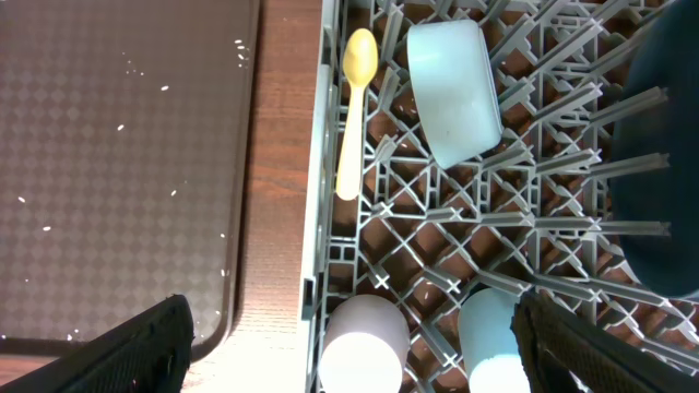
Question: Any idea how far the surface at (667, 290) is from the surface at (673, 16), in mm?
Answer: 191 millimeters

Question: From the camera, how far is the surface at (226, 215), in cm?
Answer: 35.2 centimeters

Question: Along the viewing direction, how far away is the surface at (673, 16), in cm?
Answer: 24.6 centimeters

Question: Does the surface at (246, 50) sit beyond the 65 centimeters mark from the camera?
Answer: no

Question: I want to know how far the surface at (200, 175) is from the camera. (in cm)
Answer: 35.6 centimeters

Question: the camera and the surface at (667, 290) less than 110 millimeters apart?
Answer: no

